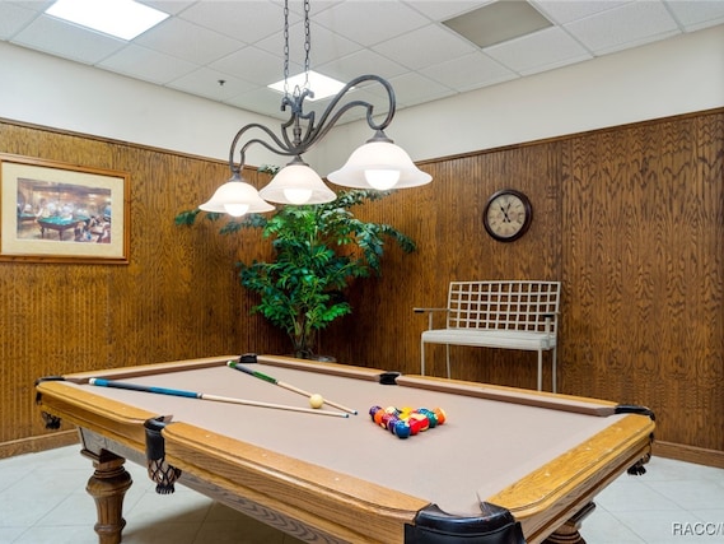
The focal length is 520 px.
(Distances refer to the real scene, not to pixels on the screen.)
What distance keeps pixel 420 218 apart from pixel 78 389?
3419 millimetres

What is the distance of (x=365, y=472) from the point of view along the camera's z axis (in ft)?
4.12

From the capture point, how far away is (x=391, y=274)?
16.9 feet

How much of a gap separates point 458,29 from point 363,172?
1972mm

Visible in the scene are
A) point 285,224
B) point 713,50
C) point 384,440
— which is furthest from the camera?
point 285,224

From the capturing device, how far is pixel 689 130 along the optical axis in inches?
141

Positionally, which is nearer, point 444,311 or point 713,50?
point 713,50

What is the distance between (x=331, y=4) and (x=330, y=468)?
278cm

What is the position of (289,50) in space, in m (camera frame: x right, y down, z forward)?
(-0.52, -1.60, 3.72)

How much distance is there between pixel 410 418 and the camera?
1599 millimetres

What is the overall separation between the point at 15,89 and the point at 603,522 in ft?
15.2

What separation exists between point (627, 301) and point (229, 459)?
339 cm

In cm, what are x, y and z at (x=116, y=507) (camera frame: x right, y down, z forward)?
(-113, 108, 237)

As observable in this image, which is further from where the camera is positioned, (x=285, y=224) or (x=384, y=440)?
(x=285, y=224)

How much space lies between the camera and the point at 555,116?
13.7 feet

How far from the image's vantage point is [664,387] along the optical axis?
3644 millimetres

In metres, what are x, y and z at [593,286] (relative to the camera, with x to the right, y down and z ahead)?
(1.77, 0.11, 3.95)

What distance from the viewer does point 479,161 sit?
4589 mm

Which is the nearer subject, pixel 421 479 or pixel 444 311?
pixel 421 479

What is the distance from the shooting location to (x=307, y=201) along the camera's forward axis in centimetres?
256

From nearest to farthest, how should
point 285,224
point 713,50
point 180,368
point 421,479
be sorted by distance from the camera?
1. point 421,479
2. point 180,368
3. point 713,50
4. point 285,224

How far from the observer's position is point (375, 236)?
473 cm

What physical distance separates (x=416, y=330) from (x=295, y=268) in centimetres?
132
